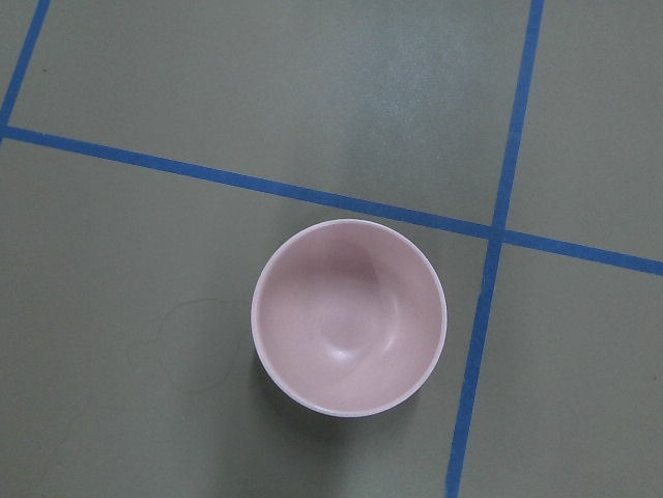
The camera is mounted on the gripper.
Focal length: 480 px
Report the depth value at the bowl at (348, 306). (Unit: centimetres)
35.6
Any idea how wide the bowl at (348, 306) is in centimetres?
12.1
